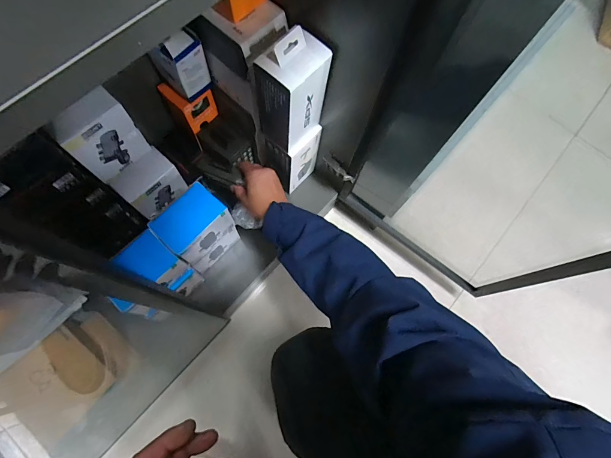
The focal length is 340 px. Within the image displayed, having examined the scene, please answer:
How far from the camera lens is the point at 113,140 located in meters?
0.55

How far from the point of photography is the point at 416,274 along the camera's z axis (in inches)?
34.20

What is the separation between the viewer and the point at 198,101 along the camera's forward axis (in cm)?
65.4

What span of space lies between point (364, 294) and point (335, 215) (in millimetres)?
509

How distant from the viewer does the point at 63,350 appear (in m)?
0.69

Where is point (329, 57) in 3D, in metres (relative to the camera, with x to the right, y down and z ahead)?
(0.035, -0.246, 0.482)

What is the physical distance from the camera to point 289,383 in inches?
20.73

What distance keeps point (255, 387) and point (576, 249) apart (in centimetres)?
89.5

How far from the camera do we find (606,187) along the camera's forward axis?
0.93 m

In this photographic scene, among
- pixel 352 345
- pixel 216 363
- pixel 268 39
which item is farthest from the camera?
pixel 216 363

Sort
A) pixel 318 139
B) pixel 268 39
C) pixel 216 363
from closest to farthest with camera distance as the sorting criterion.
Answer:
pixel 268 39 < pixel 318 139 < pixel 216 363

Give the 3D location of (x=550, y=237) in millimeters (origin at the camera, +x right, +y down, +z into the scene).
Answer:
(662, 23, 903)

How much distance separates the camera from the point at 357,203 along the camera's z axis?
0.82 metres

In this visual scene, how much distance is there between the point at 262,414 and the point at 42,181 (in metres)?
0.62

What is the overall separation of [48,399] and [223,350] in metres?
0.34

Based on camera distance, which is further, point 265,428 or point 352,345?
point 265,428

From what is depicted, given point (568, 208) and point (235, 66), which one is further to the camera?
point (568, 208)

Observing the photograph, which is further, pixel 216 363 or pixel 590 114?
pixel 590 114

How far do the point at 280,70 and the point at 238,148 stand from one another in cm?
27.7

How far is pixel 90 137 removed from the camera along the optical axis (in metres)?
0.51

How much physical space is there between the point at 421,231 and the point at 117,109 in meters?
0.76

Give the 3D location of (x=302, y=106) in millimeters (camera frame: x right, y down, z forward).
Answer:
(-5, -194, 532)

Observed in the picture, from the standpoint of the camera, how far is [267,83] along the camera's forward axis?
19.08 inches
